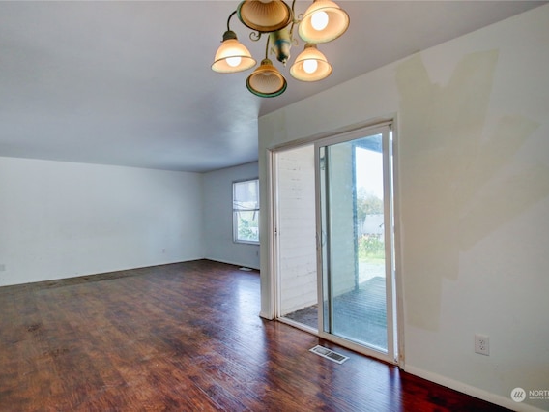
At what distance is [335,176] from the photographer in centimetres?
288

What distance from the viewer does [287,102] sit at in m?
3.11

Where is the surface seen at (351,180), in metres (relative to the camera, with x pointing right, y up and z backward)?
(0.75, 0.25, -2.75)

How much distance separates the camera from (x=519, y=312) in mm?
1785

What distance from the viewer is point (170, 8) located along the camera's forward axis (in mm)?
1651

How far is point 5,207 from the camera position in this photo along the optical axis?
5.44m

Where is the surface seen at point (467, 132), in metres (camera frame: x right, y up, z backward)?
(1.35, 0.51, -1.98)

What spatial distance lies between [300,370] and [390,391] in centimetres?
69

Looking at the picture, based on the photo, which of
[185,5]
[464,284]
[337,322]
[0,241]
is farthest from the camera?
[0,241]

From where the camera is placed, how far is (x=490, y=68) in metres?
1.88

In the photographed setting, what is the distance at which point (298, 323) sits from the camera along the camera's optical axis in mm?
3261

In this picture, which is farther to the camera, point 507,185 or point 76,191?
point 76,191

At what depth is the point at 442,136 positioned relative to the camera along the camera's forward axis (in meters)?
2.09

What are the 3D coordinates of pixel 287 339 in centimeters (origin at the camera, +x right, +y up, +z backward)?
(13, -137, -289)

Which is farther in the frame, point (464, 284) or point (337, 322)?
point (337, 322)

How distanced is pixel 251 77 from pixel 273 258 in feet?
7.82

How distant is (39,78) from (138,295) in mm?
3380

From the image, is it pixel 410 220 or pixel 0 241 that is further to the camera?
pixel 0 241

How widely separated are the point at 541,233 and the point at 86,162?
7.46 metres

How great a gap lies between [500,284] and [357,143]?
156 cm

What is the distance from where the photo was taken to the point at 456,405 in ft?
6.05

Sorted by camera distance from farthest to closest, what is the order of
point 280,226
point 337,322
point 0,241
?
point 0,241 > point 280,226 > point 337,322

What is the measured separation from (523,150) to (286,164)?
2.43 m
